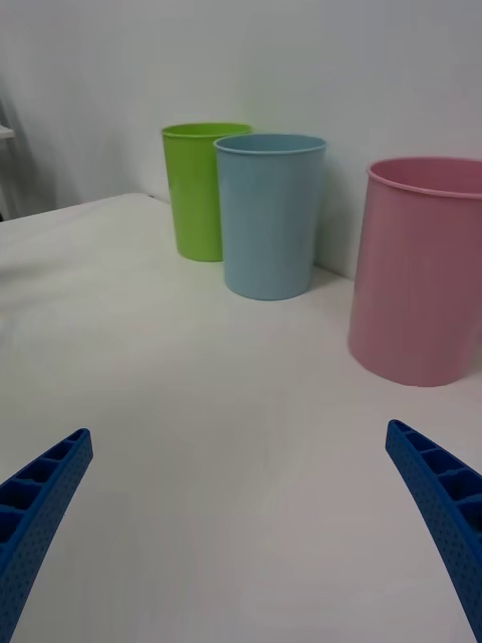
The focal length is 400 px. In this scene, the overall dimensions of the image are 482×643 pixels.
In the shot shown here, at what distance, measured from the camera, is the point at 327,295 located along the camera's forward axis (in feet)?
2.05

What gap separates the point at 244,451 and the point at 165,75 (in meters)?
0.81

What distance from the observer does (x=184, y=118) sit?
844mm

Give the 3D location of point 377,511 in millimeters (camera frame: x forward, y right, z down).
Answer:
(325, 116, 156)

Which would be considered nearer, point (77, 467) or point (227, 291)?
point (77, 467)

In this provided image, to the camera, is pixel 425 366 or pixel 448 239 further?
pixel 425 366

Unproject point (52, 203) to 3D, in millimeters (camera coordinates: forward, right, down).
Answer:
(1772, -833, -547)

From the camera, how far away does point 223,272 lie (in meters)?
0.70

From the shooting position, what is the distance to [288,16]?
0.57 metres

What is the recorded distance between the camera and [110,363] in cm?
49.5

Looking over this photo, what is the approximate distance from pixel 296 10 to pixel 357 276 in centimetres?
41.1

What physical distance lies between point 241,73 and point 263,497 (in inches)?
26.72

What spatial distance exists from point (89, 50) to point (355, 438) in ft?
3.86

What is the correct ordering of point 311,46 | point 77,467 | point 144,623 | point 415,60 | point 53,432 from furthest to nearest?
point 311,46 → point 415,60 → point 53,432 → point 144,623 → point 77,467

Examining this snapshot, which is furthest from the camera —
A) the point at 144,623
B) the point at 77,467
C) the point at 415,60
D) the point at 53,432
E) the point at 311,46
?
the point at 311,46

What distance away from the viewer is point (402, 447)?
128 millimetres

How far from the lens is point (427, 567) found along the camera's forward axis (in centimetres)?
28.9

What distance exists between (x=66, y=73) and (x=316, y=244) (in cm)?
102.7

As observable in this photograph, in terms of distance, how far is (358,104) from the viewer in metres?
0.54

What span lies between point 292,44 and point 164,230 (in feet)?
1.45

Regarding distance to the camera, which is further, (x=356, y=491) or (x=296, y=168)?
(x=296, y=168)

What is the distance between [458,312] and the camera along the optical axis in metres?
0.39

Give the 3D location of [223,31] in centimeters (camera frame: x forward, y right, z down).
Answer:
(67.4, -2.3, -50.7)
